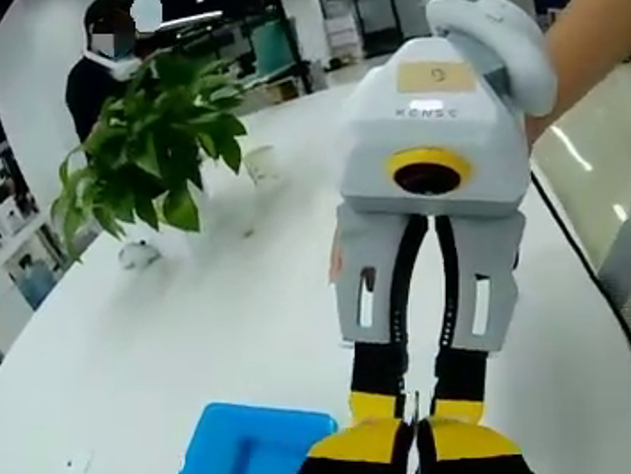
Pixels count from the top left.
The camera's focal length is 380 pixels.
- Where along the depth axis is the spot at (524, 314), counting from the camera? Roughly is fine.
- 0.30 metres
- From the camera's viewpoint, is the spot at (583, 394) closer in than the spot at (312, 330)? (Y/N)
- Y
- Which is the far one, the spot at (475, 11) or the spot at (278, 253)?
- the spot at (278, 253)
- The spot at (218, 232) or the spot at (391, 63): which one is nearer the camera?
- the spot at (391, 63)
- Estimate the true distance between the spot at (312, 330) and the spot at (218, 232). Roughly is fine.
- 0.37 metres
- What's the 3D distance the spot at (583, 394) to the spot at (278, 253)? Roughly is fine.
- 0.44 metres
